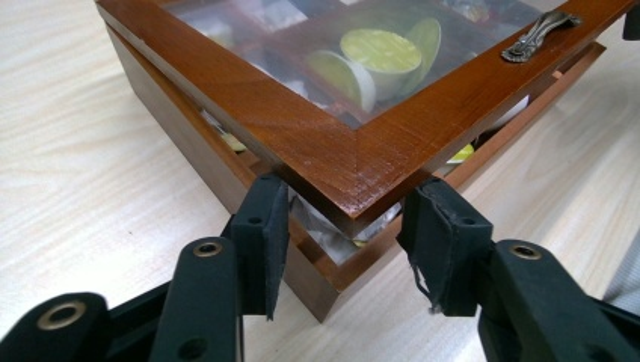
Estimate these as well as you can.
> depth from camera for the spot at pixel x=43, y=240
15.7 centimetres
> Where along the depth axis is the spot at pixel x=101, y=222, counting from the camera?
16.5 centimetres
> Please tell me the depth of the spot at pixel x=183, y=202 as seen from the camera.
17.7 centimetres
